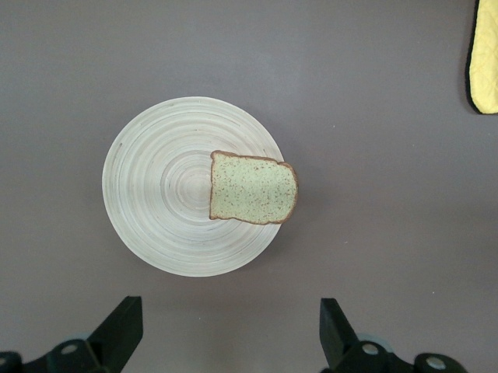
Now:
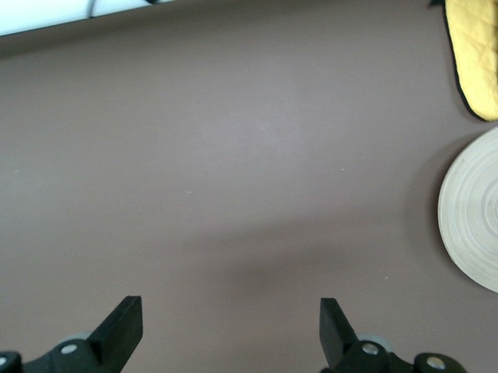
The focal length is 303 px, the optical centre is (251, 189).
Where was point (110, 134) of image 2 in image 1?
[89, 22]
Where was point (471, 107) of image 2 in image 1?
[471, 95]
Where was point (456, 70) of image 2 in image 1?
[470, 53]
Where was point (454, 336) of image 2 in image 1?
[390, 305]
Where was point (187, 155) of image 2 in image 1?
[176, 70]
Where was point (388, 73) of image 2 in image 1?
[406, 38]
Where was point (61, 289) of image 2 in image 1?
out of view
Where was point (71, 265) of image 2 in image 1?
[16, 164]
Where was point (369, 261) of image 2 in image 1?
[335, 224]
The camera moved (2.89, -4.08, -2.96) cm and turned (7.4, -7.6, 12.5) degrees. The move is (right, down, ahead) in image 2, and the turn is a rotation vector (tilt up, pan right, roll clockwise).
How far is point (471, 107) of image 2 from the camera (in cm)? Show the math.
Same point in image 1: (471, 95)
Lens distortion: small
Corrected for the turn = (471, 95) rotated by (-7.4, 7.6, -12.5) degrees = (503, 77)
Disparity in x = 503 − 471 = 32 px
Pixels from centre = 503 − 251 = 252 px
Depth = (focal length × move right − pixels from centre × move ahead) / disparity = (303 × 2.89 − 252 × (-2.96)) / 32 = (875.67 − (-745.92)) / 32 = 1621.59 / 32 = 50.7 cm
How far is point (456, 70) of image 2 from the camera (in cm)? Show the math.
Same point in image 1: (470, 53)
Lens distortion: small
Corrected for the turn = (470, 53) rotated by (-7.4, 7.6, -12.5) degrees = (488, 37)
Disparity in y = 37 − 70 = -33 px
Pixels from centre = 37 − 189 = -152 px
Depth = (focal length × move down − pixels from centre × move ahead) / disparity = (303 × (-4.08) − (-152) × (-2.96)) / (-33) = (-1236.24 − 449.92) / (-33) = -1686.16 / (-33) = 51.1 cm
